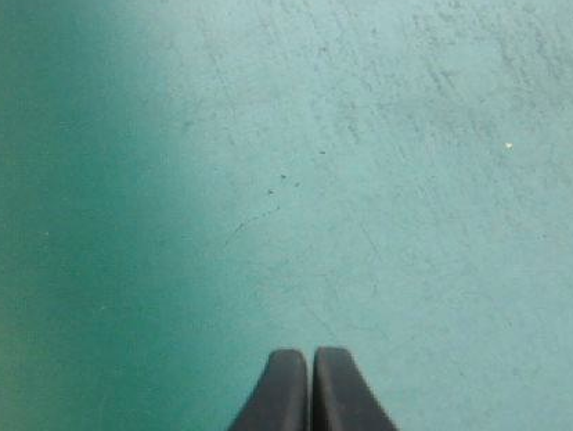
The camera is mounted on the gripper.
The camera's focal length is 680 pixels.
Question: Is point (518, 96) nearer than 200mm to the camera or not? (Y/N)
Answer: N.

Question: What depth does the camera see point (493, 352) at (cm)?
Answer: 33.5cm.

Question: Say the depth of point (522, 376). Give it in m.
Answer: 0.327m.

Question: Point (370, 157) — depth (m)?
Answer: 0.414m.

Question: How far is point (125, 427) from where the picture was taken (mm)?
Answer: 328mm.

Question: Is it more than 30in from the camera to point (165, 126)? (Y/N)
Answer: N.

